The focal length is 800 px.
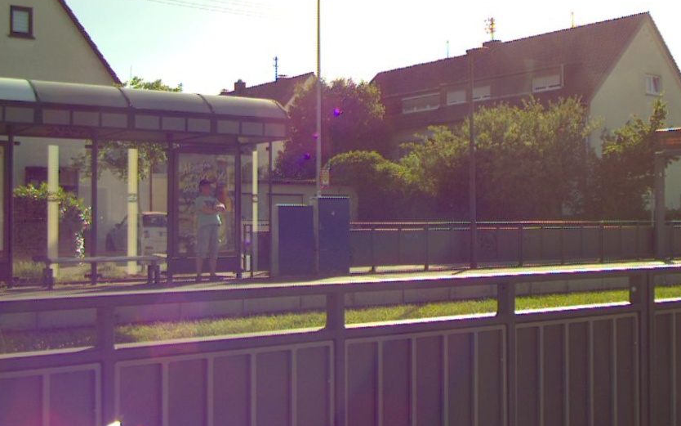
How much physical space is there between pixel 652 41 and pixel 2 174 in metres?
42.1

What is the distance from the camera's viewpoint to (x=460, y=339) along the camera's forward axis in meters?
8.65

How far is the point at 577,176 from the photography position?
35.7 m

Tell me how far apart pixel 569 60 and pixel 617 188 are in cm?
1141

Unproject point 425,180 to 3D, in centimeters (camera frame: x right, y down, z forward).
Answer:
(359, -137, 3483)

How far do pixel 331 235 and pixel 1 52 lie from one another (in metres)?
16.1

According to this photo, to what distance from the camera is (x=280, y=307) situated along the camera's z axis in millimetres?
10690

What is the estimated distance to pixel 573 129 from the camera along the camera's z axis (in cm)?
3538

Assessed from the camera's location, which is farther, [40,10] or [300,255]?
[40,10]

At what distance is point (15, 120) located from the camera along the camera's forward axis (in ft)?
41.0

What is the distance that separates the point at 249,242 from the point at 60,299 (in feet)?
15.1

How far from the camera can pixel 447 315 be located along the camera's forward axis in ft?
33.7

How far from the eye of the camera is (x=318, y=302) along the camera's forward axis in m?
11.9

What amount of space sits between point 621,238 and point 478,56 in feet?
108

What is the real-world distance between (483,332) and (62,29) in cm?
2219

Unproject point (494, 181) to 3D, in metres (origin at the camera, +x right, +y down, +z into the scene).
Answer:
(6.06, -1.21, 32.70)

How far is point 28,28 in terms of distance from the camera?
26.4 m

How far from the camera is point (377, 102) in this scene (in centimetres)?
5189

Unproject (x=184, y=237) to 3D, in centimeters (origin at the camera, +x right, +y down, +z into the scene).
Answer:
(-280, 42, 1418)

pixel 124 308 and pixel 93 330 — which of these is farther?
pixel 124 308

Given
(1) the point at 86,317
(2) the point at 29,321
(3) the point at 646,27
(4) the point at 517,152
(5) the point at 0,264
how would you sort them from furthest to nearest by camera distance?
(3) the point at 646,27, (4) the point at 517,152, (5) the point at 0,264, (1) the point at 86,317, (2) the point at 29,321

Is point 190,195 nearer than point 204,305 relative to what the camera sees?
No

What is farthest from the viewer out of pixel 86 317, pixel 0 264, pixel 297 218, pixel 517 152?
pixel 517 152
